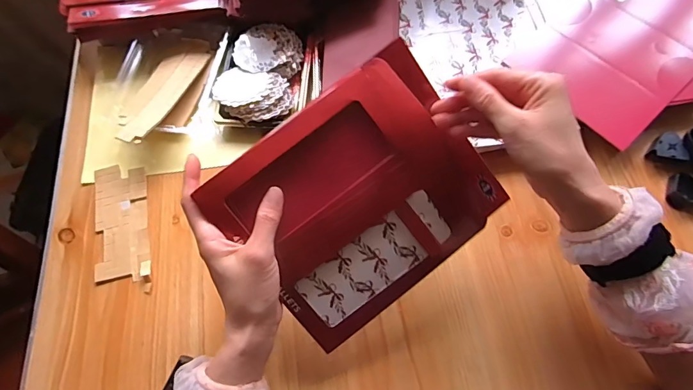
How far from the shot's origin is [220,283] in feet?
1.142

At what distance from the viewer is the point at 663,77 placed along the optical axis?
502 millimetres

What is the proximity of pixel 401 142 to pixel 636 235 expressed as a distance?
0.627 ft

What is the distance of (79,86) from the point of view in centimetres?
56.4

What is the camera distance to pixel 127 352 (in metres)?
0.427

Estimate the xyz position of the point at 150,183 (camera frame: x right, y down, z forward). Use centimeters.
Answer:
(-24.3, -1.4, 50.2)

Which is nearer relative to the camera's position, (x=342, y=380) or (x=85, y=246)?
(x=342, y=380)

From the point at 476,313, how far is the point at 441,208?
13.0 cm

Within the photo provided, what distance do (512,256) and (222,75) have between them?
41.7cm

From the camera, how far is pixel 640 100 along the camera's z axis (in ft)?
1.596

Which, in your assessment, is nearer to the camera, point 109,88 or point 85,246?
point 85,246

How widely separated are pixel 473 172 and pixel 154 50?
1.506 ft

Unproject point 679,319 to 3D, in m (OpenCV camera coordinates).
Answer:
(0.248, 0.092, 0.302)

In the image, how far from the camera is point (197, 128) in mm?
525

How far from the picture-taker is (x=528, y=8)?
543 mm

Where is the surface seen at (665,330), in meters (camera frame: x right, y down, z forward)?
(0.246, 0.104, 0.313)

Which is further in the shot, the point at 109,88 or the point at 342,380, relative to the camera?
the point at 109,88

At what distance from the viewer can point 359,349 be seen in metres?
0.416

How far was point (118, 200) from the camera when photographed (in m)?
0.495

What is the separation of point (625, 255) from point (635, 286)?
3.5cm

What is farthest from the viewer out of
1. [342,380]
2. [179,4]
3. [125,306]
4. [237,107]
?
[179,4]

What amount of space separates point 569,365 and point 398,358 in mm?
168

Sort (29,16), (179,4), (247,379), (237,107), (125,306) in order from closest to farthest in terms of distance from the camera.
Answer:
(247,379)
(125,306)
(237,107)
(179,4)
(29,16)
